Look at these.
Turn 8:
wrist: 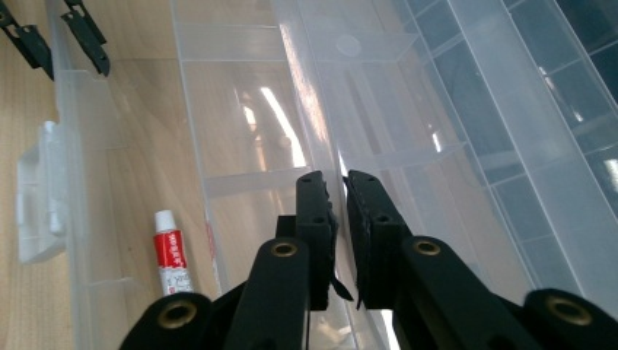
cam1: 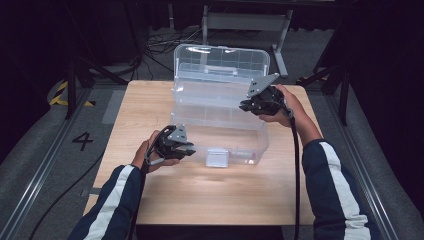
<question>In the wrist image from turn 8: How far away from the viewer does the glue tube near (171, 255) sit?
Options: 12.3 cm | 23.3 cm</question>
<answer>23.3 cm</answer>
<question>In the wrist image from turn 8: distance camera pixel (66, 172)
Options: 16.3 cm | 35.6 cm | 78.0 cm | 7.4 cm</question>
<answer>16.3 cm</answer>
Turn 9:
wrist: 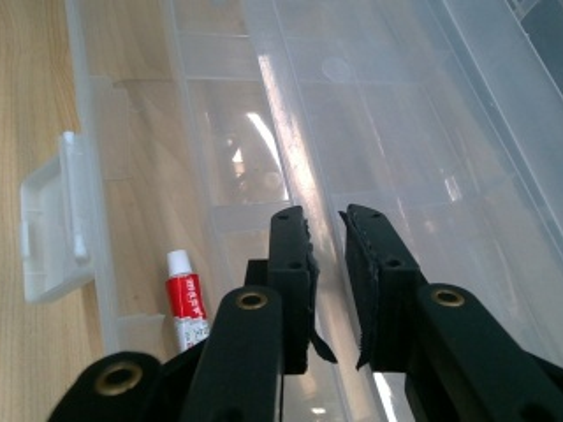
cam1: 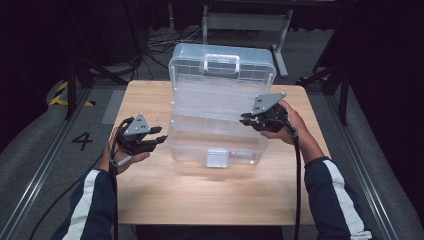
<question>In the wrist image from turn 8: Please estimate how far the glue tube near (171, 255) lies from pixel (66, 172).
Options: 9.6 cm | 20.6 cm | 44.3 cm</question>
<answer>9.6 cm</answer>
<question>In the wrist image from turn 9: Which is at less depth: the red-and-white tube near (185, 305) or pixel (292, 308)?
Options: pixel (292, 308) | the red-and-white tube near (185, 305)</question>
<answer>pixel (292, 308)</answer>
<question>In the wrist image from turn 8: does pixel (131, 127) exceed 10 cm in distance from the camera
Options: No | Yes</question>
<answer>Yes</answer>
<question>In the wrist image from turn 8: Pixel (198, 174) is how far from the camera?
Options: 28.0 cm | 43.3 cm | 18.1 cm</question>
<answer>28.0 cm</answer>
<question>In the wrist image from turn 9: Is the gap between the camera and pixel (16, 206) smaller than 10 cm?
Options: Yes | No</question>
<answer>No</answer>
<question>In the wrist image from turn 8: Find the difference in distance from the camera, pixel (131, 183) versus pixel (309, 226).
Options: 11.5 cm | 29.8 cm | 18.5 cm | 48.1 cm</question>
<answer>18.5 cm</answer>
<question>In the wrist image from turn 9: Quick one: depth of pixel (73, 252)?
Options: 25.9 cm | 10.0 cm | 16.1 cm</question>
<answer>16.1 cm</answer>
